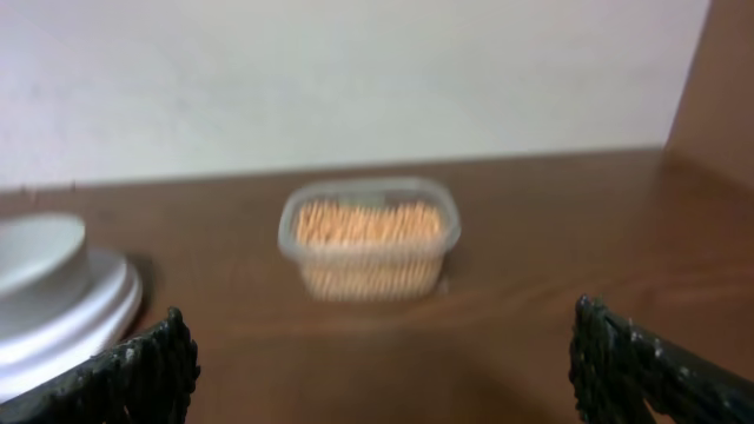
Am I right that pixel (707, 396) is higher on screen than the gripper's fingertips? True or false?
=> False
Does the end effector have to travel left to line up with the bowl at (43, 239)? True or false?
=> True
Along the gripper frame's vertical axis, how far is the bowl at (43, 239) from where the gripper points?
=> Down by 93 millimeters
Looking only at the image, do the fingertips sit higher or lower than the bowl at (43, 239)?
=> Lower
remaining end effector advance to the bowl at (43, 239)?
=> 222 millimeters
